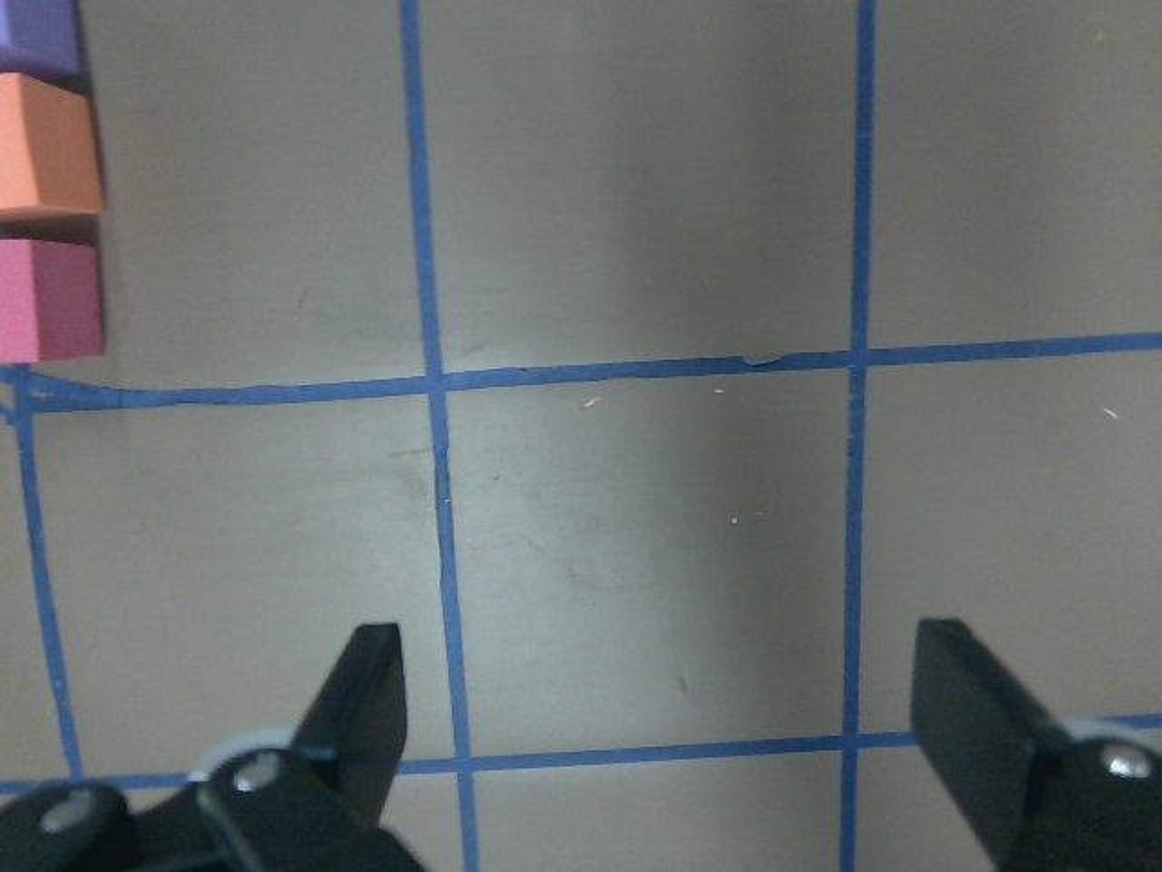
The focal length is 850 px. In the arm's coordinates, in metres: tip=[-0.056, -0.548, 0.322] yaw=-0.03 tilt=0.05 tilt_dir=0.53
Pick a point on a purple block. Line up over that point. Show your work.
Purple block: pixel (39, 37)
Going straight down, the gripper lands at: (607, 396)
Error right in the picture ≈ -0.277 m
Error up in the picture ≈ 0.188 m
Picture right, in the arm's axes = (cos(yaw), sin(yaw)) = (cos(-0.03), sin(-0.03)) = (1.000, -0.030)
Picture up, in the arm's axes = (-sin(yaw), cos(yaw)) = (0.030, 1.000)
Move = error right * picture right + error up * picture up = -0.277 * (1.000, -0.030) + 0.188 * (0.030, 1.000) = (-0.271, 0.196) m
New position = tip + move = (-0.056, -0.548) + (-0.271, 0.196) = (-0.327, -0.352) m
Length of the move = sqrt((-0.271)^2 + 0.196^2) = 0.334 m
Lined up to begin with (within 0.02 m)? 0.334 >= 0.02, so no
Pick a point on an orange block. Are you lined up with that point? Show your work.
Orange block: pixel (49, 180)
Going straight down, the gripper lands at: (607, 396)
Error right in the picture ≈ -0.273 m
Error up in the picture ≈ 0.118 m
Picture right, in the arm's axes = (cos(yaw), sin(yaw)) = (cos(-0.03), sin(-0.03)) = (1.000, -0.030)
Picture up, in the arm's axes = (-sin(yaw), cos(yaw)) = (0.030, 1.000)
Move = error right * picture right + error up * picture up = -0.273 * (1.000, -0.030) + 0.118 * (0.030, 1.000) = (-0.269, 0.126) m
New position = tip + move = (-0.056, -0.548) + (-0.269, 0.126) = (-0.325, -0.422) m
Length of the move = sqrt((-0.269)^2 + 0.126^2) = 0.297 m
Lined up (within 0.02 m)? 0.297 >= 0.02, so no
